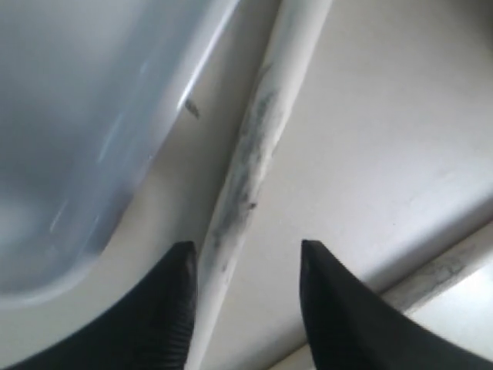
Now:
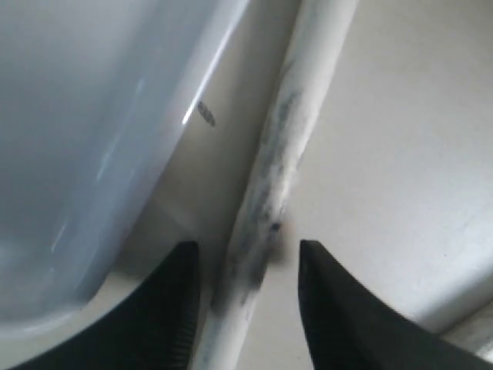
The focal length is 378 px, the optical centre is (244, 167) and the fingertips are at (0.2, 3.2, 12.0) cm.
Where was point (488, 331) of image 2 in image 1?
[425, 285]
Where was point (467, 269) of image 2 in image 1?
[413, 234]
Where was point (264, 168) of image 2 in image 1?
[244, 156]
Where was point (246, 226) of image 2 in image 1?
[227, 205]
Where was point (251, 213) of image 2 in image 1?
[232, 194]
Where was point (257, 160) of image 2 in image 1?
[237, 149]
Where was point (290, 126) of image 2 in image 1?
[267, 120]
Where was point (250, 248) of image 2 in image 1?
[231, 224]
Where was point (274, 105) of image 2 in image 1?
[253, 102]
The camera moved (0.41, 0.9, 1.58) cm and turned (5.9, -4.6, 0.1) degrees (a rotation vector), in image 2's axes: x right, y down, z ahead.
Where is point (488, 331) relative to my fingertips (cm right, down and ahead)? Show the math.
In image 1: (425, 285)
Lens distortion: small, but the shift is too small to rely on once the turn is undone
Depth ≈ 14.5 cm
Right of the camera = (x − centre x) × depth ÷ focal length = (488 − 244) × 14.5 ÷ 378 = 9.4 cm
Down from the camera = (y − centre y) × depth ÷ focal length = (331 − 167) × 14.5 ÷ 378 = 6.3 cm
Offset = (right, down, depth) − fingertips = (9.4, 6.3, 14.5) − (0.2, 3.2, 12.0) = (9.2, 3.1, 2.5) cm
Between the fingers? no
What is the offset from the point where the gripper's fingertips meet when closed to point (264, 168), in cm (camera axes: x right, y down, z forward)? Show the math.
In image 1: (244, 156)
Lens distortion: small
With the camera's turn undone = (244, 156) rotated by (-5.9, 4.6, -0.1) degrees = (274, 195)
Disparity in y = 195 − 168 = 27 px
Pixels from centre = 195 − 167 = 28 px
Depth = (focal length × move down − pixels from centre × move ahead) ÷ disparity = (378 × 0.9 − 28 × 1.58) ÷ 27 = (340.2 − 44.24) ÷ 27 = 295.96 ÷ 27 = 11.0 cm
Right of the camera = (x − centre x) × depth ÷ focal length = (264 − 244) × 11.0 ÷ 378 = 0.6 cm
Down from the camera = (y − centre y) × depth ÷ focal length = (168 − 167) × 11.0 ÷ 378 = 0.0 cm
Offset = (right, down, depth) − fingertips = (0.6, 0.0, 11.0) − (0.2, 3.2, 12.0) = (0.4, -3.2, -1.0) cm
Between the fingers? no
